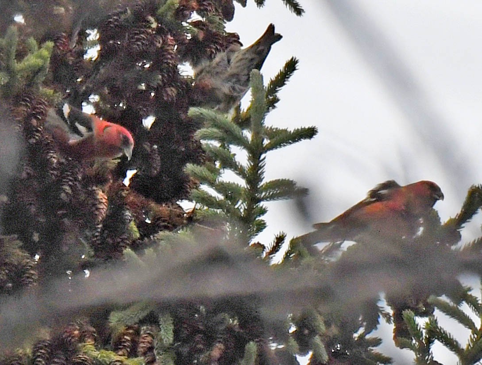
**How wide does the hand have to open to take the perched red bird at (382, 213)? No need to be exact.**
5 cm.

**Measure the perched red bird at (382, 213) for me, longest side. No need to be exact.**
15 cm.

